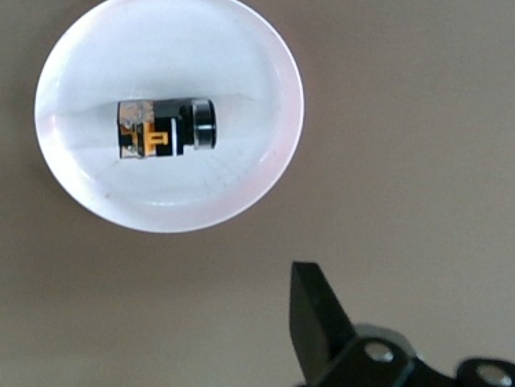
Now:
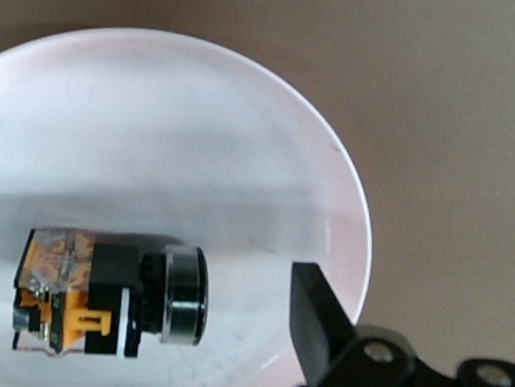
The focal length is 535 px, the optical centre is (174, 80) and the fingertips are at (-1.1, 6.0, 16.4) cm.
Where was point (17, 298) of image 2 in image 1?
[119, 130]
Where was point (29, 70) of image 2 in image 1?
[107, 15]
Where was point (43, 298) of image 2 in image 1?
[132, 129]
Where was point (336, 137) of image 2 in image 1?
[279, 35]
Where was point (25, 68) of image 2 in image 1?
[104, 14]
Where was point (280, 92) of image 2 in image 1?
[244, 12]
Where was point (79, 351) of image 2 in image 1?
[153, 156]
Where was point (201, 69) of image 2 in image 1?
[200, 3]
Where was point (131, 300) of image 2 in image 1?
[176, 124]
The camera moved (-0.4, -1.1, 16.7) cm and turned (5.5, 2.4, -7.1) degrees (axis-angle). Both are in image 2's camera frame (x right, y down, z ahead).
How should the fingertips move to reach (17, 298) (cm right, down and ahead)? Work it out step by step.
Same point in image 1: (119, 130)
Lens distortion: small
Corrected for the turn = (119, 130) rotated by (-5.5, -2.4, 7.1) degrees = (86, 174)
Disparity in y = 174 - 298 = -124 px
Pixels from centre = 174 - 80 = 94 px
Depth = (focal length * move down - pixels from centre * move ahead) / disparity = (535 * (-1.1) - 94 * 16.7) / (-124) = (-588.5 - 1569.8) / (-124) = -2158.3 / (-124) = 17.4 cm
Right of the camera = (x - centre x) * depth / focal length = (17 - 174) * 17.4 / 535 = -5.1 cm
Down from the camera = (y - centre y) * depth / focal length = (298 - 80) * 17.4 / 535 = 7.1 cm
From the fingertips = (right, down, depth) - fingertips = (-5.1, 7.1, 17.4) - (-1.1, 6.0, 16.4) = (-4.0, 1.1, 1.0) cm
Is that point where the fingertips would close? maybe
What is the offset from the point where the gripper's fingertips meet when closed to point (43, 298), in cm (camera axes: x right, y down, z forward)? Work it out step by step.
Same point in image 1: (132, 129)
Lens distortion: small
Corrected for the turn = (132, 129) rotated by (-5.5, -2.4, 7.1) degrees = (100, 175)
Disparity in y = 175 - 298 = -123 px
Pixels from centre = 175 - 80 = 95 px
Depth = (focal length * move down - pixels from centre * move ahead) / disparity = (535 * (-1.1) - 95 * 16.7) / (-123) = (-588.5 - 1586.5) / (-123) = -2175 / (-123) = 17.7 cm
Right of the camera = (x - centre x) * depth / focal length = (43 - 174) * 17.7 / 535 = -4.3 cm
Down from the camera = (y - centre y) * depth / focal length = (298 - 80) * 17.7 / 535 = 7.2 cm
From the fingertips = (right, down, depth) - fingertips = (-4.3, 7.2, 17.7) - (-1.1, 6.0, 16.4) = (-3.2, 1.2, 1.3) cm
Is that point where the fingertips would close? maybe
